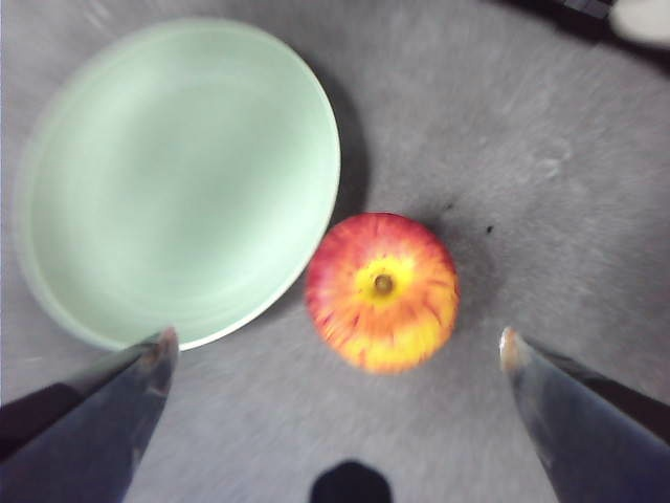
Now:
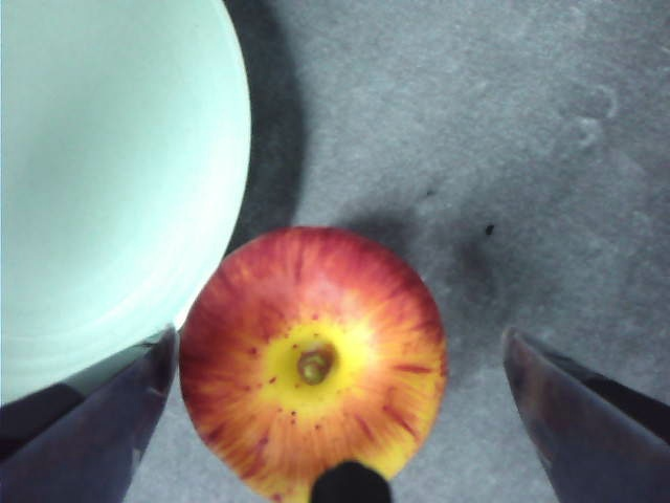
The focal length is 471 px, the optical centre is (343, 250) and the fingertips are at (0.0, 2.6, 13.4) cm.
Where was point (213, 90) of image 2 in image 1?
[315, 144]
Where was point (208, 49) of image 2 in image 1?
[314, 121]
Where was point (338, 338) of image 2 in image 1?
[397, 268]
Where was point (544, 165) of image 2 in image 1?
[524, 188]
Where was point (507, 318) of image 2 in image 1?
[501, 285]
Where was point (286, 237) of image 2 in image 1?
[368, 215]
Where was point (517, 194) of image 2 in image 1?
[507, 207]
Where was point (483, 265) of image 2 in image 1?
[485, 252]
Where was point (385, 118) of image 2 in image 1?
[421, 161]
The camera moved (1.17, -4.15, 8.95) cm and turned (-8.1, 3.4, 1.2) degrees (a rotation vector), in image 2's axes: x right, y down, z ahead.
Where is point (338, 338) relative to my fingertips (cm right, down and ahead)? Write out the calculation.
In image 1: (397, 268)
Lens distortion: small
With the camera's turn undone = (397, 268) rotated by (8.1, -3.4, -1.2) degrees = (369, 200)
Shift in y = 200 - 338 = -138 px
Pixels from centre = 200 - 250 = -50 px
Depth = (focal length * move down - pixels from centre * move ahead) / shift = (471 * (-4.15) - (-50) * 8.95) / (-138) = (-1954.65 - (-447.5)) / (-138) = -1507.15 / (-138) = 10.9 cm
Right of the camera = (x - centre x) * depth / focal length = (338 - 343) * 10.9 / 471 = -0.1 cm
Down from the camera = (y - centre y) * depth / focal length = (338 - 250) * 10.9 / 471 = 2.0 cm
From the fingertips = (right, down, depth) - fingertips = (-0.1, 2.0, 10.9) - (0.0, 2.6, 13.4) = (-0.1, -0.6, -2.5) cm
Is that point where the fingertips would close? maybe
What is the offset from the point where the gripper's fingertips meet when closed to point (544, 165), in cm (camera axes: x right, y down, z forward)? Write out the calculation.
In image 1: (524, 188)
Lens distortion: small
With the camera's turn undone = (524, 188) rotated by (8.1, -3.4, -1.2) degrees = (495, 117)
Shift in x = 495 - 544 = -49 px
Pixels from centre = 495 - 343 = 152 px
Depth = (focal length * move right - pixels from centre * move ahead) / shift = (471 * 1.17 - 152 * 8.95) / (-49) = (551.07 - 1360.4) / (-49) = -809.33 / (-49) = 16.5 cm
Right of the camera = (x - centre x) * depth / focal length = (544 - 343) * 16.5 / 471 = 7.0 cm
Down from the camera = (y - centre y) * depth / focal length = (165 - 250) * 16.5 / 471 = -3.0 cm
From the fingertips = (right, down, depth) - fingertips = (7.0, -3.0, 16.5) - (0.0, 2.6, 13.4) = (7.0, -5.6, 3.1) cm
Is that point where the fingertips would close? no
